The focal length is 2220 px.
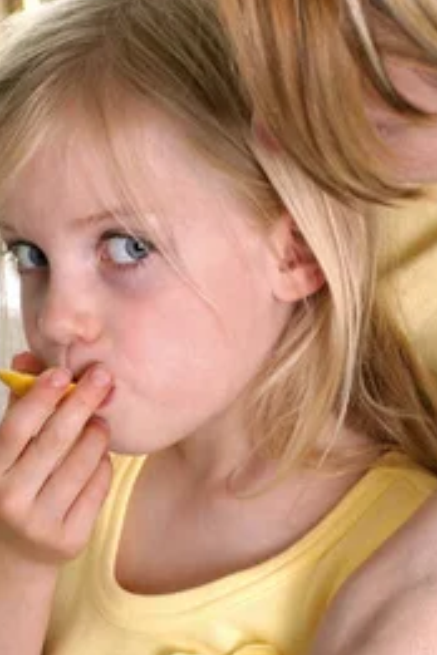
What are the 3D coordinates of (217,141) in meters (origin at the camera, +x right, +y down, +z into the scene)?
(0.00, -0.10, 1.20)

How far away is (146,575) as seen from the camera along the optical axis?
1.28 metres

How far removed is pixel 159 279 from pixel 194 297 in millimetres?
23

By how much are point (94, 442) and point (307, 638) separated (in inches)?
6.2

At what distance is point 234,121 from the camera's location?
120 cm

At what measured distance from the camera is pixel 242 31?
1040 millimetres

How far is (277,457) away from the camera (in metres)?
1.26

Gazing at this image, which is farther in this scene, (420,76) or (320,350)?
(320,350)

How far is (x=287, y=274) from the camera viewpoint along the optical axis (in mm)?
1229

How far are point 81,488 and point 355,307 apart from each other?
7.2 inches

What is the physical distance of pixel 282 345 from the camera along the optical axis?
4.13 feet

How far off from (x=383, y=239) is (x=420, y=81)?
1.00 ft

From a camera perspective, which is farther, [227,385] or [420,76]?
[227,385]

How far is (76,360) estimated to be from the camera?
3.96ft

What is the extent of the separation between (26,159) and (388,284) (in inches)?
9.7

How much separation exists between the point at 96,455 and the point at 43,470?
0.03 m

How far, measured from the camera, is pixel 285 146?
109cm

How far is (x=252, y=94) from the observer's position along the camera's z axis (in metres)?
1.07

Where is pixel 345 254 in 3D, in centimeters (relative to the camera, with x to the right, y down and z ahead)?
(7, -4, 122)

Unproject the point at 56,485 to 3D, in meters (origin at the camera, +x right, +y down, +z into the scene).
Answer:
(-0.09, 0.09, 1.21)
